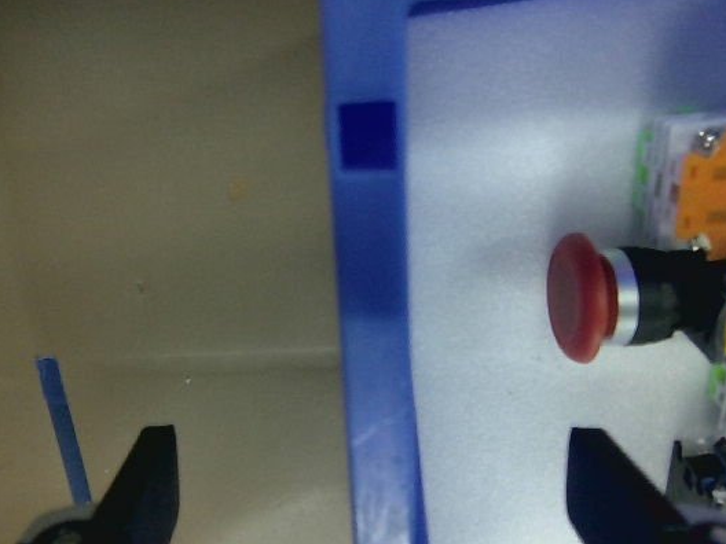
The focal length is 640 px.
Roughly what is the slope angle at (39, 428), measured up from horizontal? 0 degrees
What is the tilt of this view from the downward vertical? 22 degrees
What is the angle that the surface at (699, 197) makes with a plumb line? 87 degrees
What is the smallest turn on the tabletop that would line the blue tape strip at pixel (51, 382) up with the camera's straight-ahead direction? 3 degrees
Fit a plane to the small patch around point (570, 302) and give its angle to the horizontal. 86 degrees
